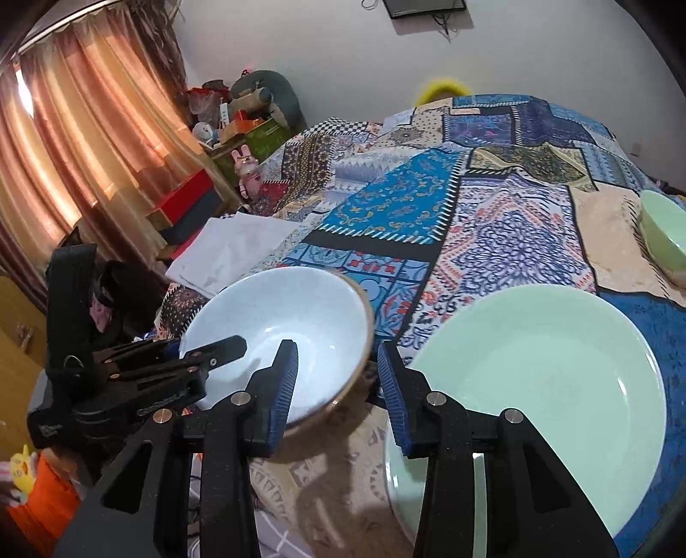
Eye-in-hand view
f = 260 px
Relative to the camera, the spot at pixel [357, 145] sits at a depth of 29.5 inches.
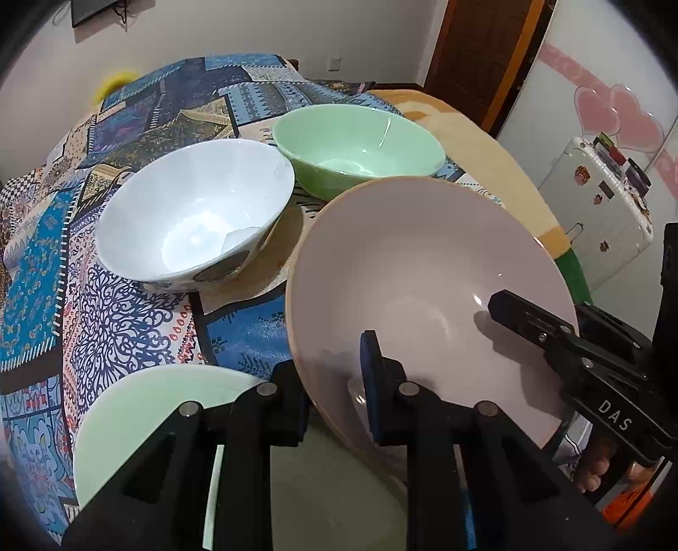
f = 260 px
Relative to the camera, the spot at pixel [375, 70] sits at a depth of 56.6 inches.
